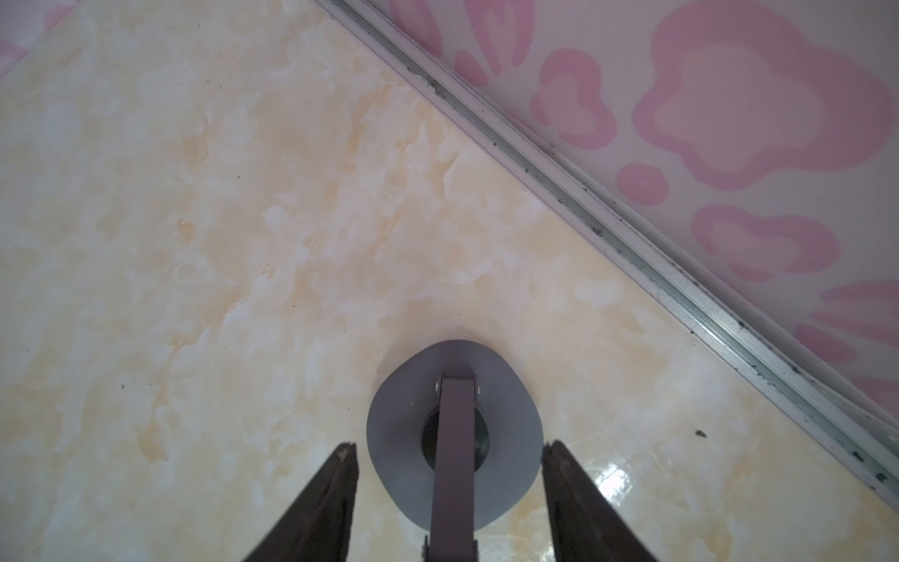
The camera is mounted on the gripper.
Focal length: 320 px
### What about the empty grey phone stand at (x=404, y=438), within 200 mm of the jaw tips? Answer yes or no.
yes

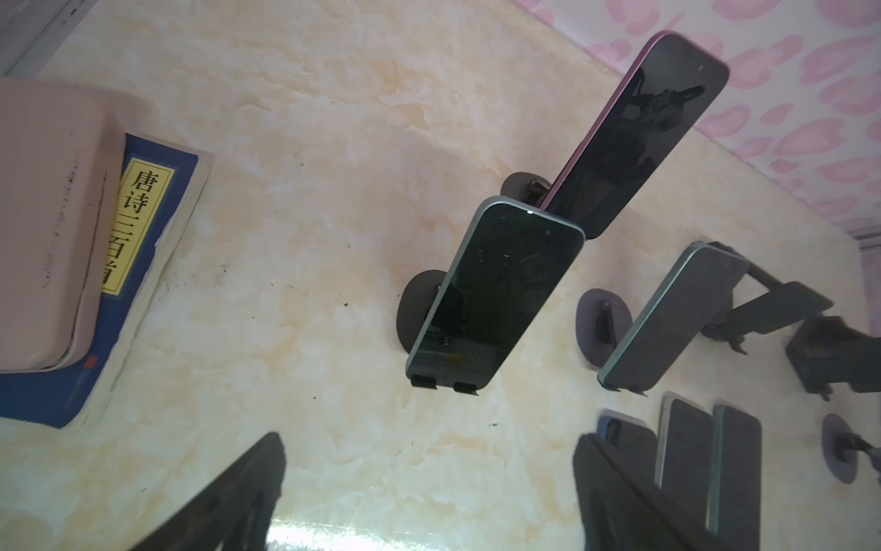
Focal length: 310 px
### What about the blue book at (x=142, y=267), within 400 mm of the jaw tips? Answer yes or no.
yes

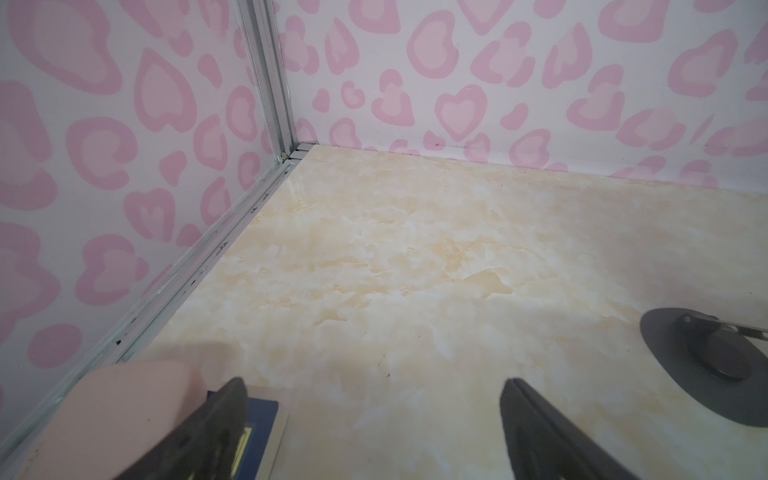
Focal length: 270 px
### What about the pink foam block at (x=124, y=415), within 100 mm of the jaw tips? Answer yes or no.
no

